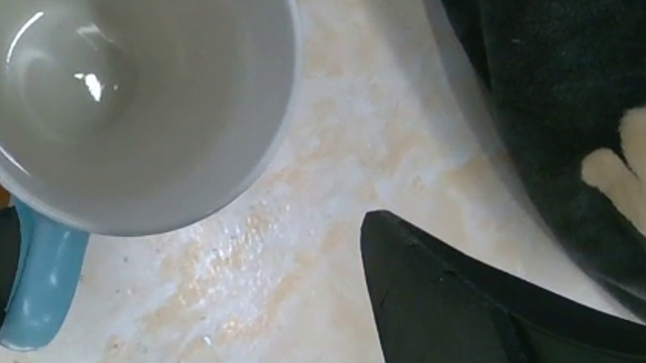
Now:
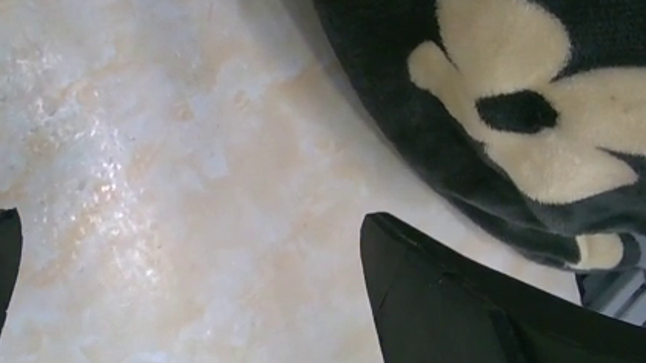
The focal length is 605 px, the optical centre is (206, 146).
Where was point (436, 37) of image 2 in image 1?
[615, 147]
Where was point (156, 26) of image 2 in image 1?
[353, 121]
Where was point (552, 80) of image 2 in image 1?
out of view
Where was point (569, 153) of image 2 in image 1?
out of view
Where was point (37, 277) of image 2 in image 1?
[246, 331]
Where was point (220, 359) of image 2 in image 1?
out of view
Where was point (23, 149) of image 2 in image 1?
[244, 223]
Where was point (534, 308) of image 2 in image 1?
on the gripper
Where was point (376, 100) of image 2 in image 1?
[544, 193]
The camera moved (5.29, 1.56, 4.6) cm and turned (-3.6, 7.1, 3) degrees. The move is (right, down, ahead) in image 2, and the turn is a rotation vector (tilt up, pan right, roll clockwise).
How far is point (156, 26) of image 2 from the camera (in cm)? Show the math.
Same point in image 1: (353, 121)
Lens distortion: small
With the camera's turn undone = (353, 121) rotated by (3.6, -7.1, -3) degrees = (274, 78)
Disparity in x = 274 - 156 = 118 px
Pixels from centre = 274 - 206 = 68 px
Depth = (focal length * move right - pixels from centre * move ahead) / disparity = (605 * 5.29 - 68 * 4.6) / 118 = (3200.45 - 312.8) / 118 = 2887.65 / 118 = 24.5 cm
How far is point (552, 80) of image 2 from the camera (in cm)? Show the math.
Same point in image 1: out of view, so can't triangulate
Estimated depth: about 18.4 cm
